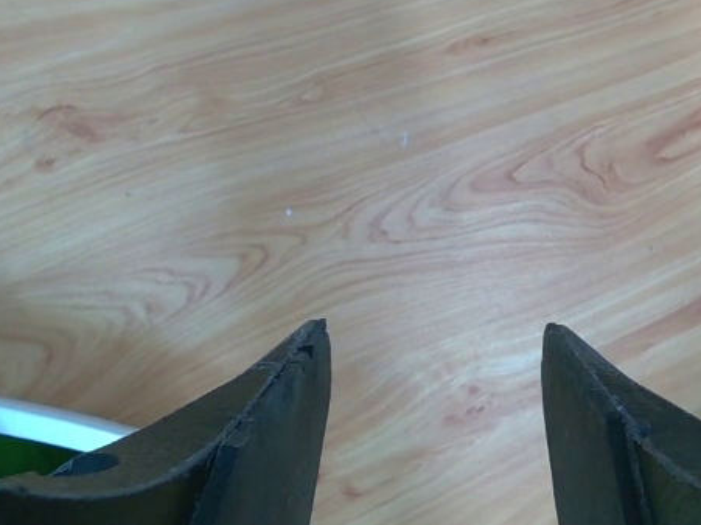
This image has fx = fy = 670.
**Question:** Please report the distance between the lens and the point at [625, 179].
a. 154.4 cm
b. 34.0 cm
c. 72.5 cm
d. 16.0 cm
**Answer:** b. 34.0 cm

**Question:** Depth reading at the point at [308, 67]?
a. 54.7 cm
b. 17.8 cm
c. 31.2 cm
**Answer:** c. 31.2 cm

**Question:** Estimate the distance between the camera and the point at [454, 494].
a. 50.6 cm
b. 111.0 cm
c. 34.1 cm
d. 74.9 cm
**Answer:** c. 34.1 cm

